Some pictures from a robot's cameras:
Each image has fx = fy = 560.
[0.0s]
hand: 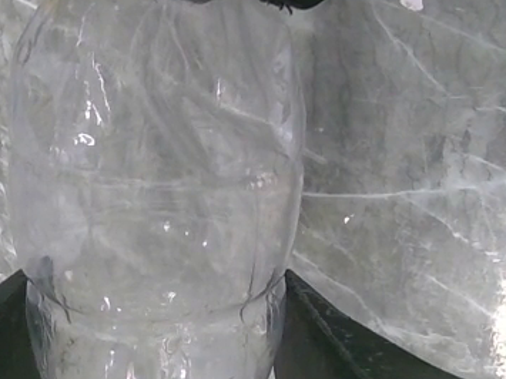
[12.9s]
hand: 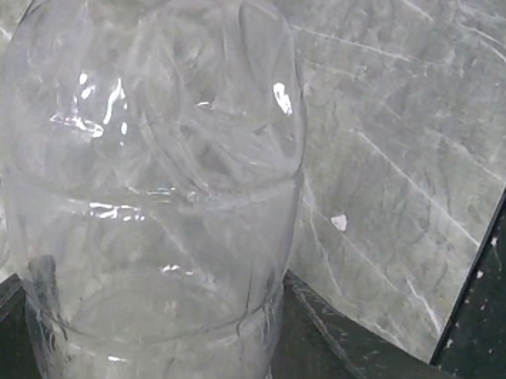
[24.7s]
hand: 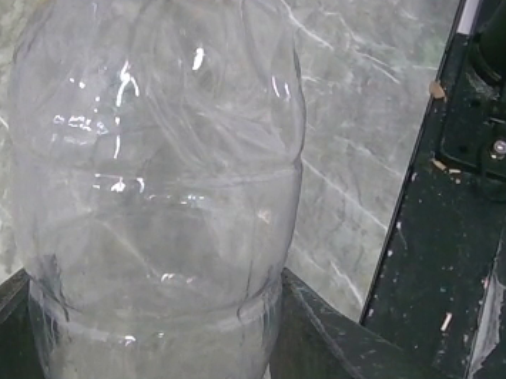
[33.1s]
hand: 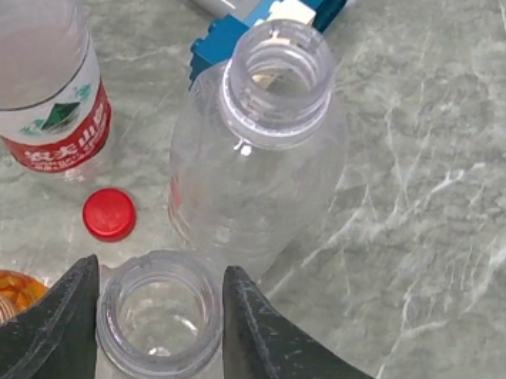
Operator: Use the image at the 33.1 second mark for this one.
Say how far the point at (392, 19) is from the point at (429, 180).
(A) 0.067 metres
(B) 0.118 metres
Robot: (B)
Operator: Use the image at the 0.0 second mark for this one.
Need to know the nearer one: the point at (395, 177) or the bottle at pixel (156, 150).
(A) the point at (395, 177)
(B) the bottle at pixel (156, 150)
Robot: (B)
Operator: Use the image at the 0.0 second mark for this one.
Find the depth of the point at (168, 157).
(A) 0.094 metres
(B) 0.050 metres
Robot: (A)
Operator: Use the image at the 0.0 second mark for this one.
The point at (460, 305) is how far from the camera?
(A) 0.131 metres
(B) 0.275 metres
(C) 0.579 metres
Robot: (B)
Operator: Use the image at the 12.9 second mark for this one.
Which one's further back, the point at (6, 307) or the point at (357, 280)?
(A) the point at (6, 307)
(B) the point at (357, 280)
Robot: (B)
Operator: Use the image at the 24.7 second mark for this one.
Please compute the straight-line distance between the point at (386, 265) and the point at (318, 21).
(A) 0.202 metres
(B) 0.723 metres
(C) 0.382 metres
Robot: (A)
